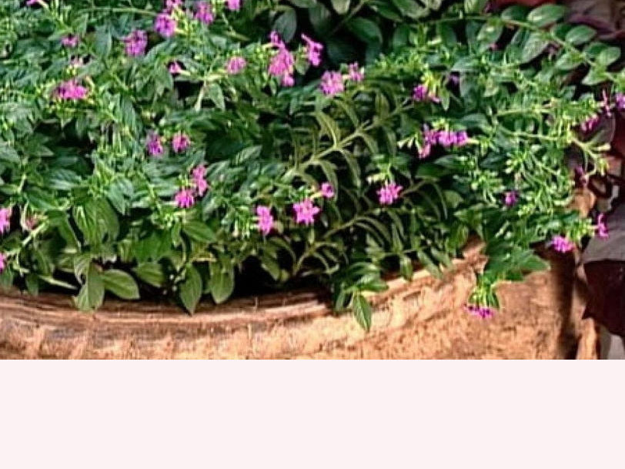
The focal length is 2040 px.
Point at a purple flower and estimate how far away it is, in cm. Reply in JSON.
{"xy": [281, 61], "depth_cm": 111.8}
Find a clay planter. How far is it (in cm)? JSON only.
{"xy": [160, 332], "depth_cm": 113.7}
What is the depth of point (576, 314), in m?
1.341
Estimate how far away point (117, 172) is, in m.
1.089
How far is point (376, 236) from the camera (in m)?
1.194
